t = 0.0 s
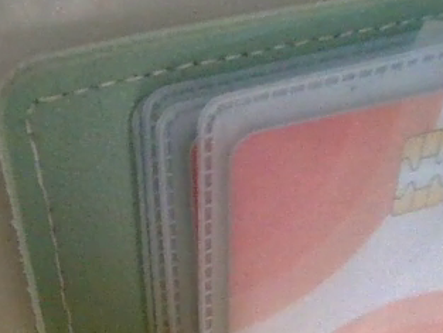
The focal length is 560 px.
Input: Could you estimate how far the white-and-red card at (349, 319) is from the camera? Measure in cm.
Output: 8.6
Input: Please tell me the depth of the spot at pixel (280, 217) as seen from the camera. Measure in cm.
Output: 7.2
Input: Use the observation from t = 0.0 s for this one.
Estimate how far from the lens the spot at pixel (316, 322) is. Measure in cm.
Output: 8.3
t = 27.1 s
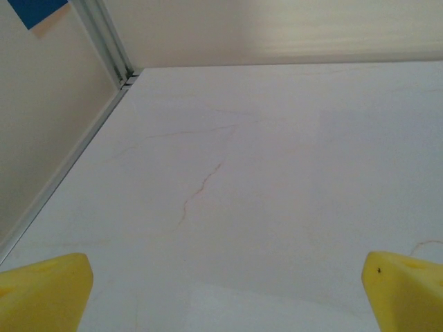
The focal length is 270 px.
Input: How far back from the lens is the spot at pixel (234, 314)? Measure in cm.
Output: 22.5
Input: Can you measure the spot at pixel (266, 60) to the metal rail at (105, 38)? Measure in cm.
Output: 29.8
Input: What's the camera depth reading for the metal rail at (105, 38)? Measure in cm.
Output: 49.4
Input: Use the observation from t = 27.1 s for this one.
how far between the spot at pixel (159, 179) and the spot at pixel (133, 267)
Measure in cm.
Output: 10.9
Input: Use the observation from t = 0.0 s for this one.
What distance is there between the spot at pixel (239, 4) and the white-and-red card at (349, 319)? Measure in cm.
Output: 4.9
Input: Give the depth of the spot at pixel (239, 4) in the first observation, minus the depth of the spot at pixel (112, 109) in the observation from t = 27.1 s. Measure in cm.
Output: -39.4
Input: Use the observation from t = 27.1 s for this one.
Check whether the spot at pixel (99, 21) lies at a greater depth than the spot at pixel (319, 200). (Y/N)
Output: Y
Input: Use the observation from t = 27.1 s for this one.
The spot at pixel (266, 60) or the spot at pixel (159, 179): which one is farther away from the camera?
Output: spot at pixel (266, 60)
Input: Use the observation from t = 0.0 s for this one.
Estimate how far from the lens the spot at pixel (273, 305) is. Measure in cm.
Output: 7.7
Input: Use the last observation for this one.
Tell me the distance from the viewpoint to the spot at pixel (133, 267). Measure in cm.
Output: 26.7
